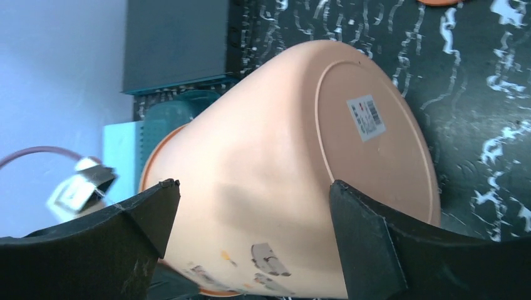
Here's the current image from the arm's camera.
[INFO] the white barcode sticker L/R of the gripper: Right
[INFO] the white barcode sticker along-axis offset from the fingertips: 2.7 in
